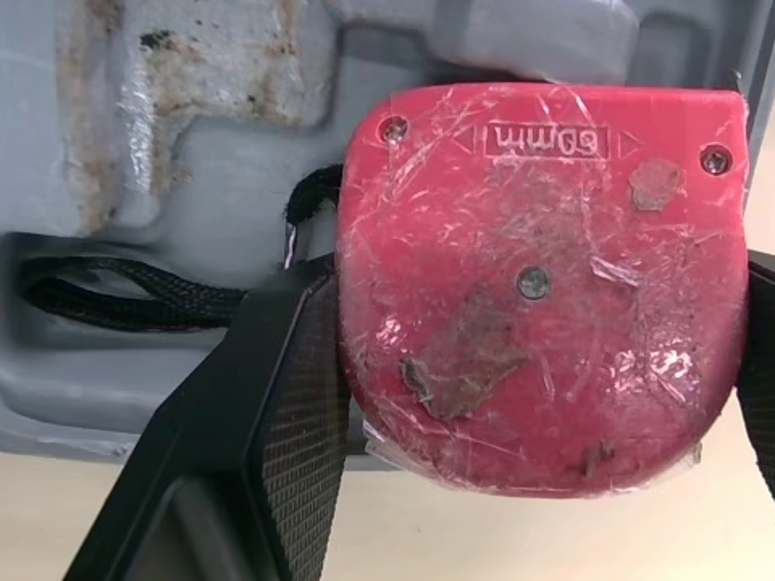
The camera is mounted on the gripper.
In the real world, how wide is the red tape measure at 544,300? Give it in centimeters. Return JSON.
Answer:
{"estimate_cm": 5.6}
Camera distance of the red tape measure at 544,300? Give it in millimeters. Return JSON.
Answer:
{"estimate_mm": 85}
